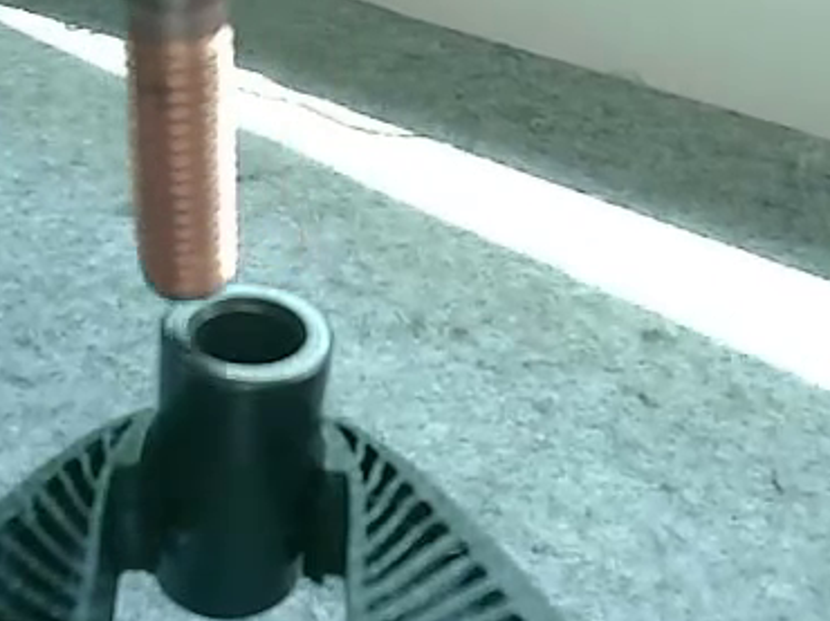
Report the longest visible dimension of the sleeve. (Unit: inches) 1.5
I'd like to know the width of the sleeve. (Unit: inches) 0.8
Quick one: depth of the sleeve? (Unit: inches) 4.3
